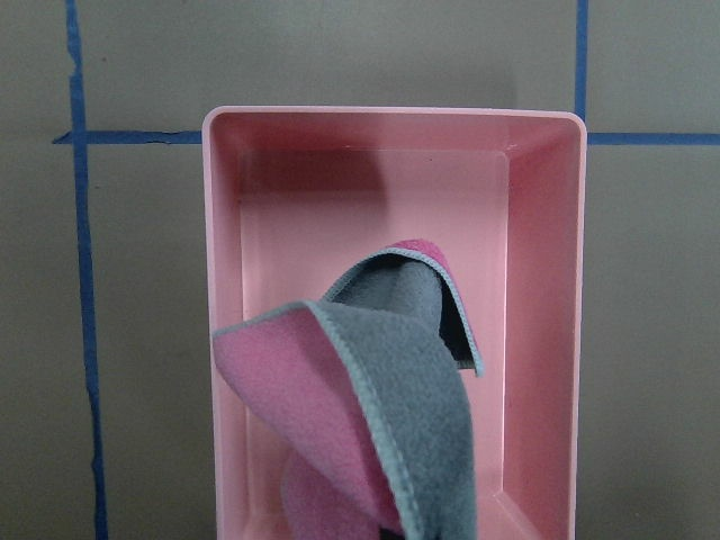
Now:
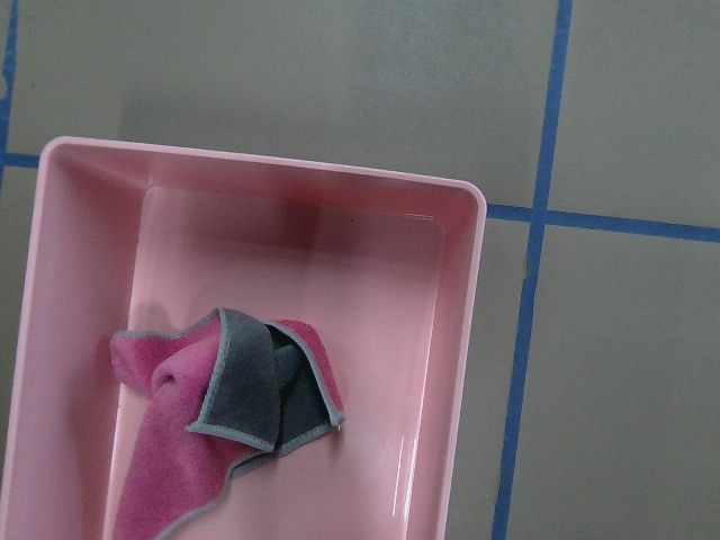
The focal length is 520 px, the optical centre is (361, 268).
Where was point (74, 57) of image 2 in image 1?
[143, 29]
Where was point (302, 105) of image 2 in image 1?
[372, 60]
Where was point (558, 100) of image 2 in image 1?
[585, 41]
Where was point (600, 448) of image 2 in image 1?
[638, 320]
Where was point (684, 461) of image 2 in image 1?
[697, 320]
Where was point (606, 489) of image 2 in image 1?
[646, 351]
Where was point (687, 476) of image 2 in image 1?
[700, 331]
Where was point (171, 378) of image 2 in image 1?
moved
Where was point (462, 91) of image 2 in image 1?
[508, 38]
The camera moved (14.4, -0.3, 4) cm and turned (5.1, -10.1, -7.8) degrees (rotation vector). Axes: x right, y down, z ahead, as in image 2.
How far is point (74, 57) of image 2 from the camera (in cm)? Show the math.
In image 1: (143, 29)
Lens distortion: small
With the camera's turn undone = (143, 29) rotated by (-5.1, 10.1, 7.8) degrees = (278, 74)
Disparity in x = 278 - 74 = 204 px
Pixels from centre = 278 - 361 = -83 px
Depth = (focal length × move right - pixels from centre × move ahead) / disparity = (520 × 14.4 - (-83) × 4) / 204 = (7488 - (-332)) / 204 = 7820 / 204 = 38.3 cm
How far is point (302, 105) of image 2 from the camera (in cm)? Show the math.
In image 1: (372, 60)
Lens distortion: small
With the camera's turn undone = (372, 60) rotated by (-5.1, 10.1, 7.8) degrees = (488, 117)
Disparity in x = 488 - 302 = 186 px
Pixels from centre = 488 - 361 = 127 px
Depth = (focal length × move right - pixels from centre × move ahead) / disparity = (520 × 14.4 - 127 × 4) / 186 = (7488 - 508) / 186 = 6980 / 186 = 37.5 cm
